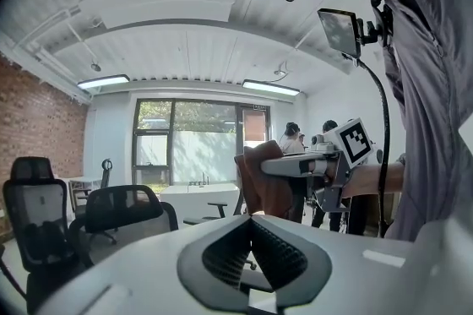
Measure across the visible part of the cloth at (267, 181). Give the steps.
Real size ≈ 7.3 cm
Edges: (241, 188), (284, 178)
Size in the image = sqrt((284 - 241)^2 + (188 - 178)^2) = 44 px
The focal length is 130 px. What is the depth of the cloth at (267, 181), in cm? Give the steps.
Depth = focal length * real size / size in the image = 130 * 7.3 / 44 = 21.6 cm
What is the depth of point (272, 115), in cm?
348.7
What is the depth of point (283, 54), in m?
1.83
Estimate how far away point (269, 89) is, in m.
2.73
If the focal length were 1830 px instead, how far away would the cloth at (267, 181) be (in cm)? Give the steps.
Depth = focal length * real size / size in the image = 1830 * 7.3 / 44 = 303.6 cm
